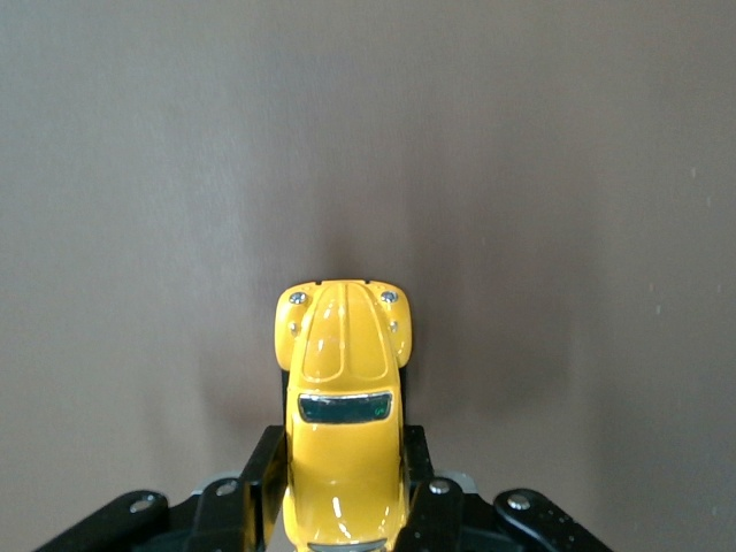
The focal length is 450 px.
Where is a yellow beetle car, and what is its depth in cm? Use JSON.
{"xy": [343, 330], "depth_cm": 14.4}
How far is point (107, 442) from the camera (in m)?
0.168
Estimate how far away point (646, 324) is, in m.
0.178
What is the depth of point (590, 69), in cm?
16.6
